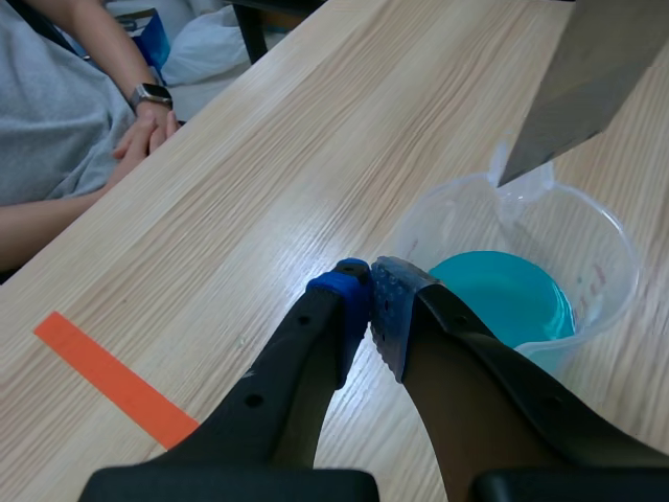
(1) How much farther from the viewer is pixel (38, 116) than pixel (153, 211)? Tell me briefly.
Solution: 0.183 m.
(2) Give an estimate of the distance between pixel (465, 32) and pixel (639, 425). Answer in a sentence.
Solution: They're about 0.392 m apart.
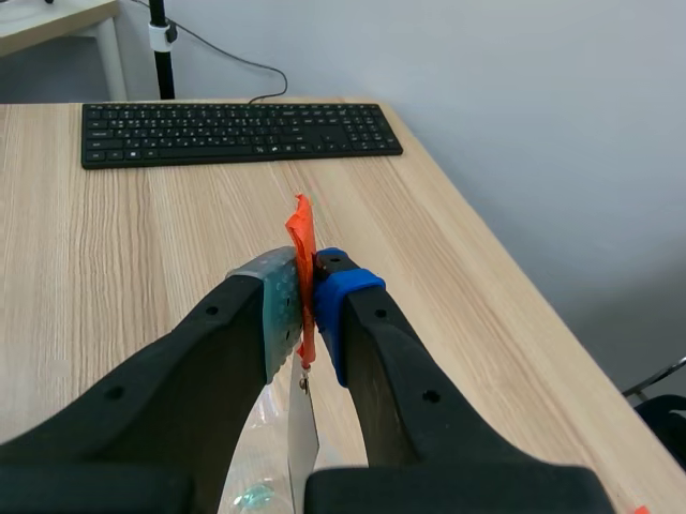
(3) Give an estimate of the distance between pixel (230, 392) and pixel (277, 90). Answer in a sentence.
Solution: They're about 0.768 m apart.
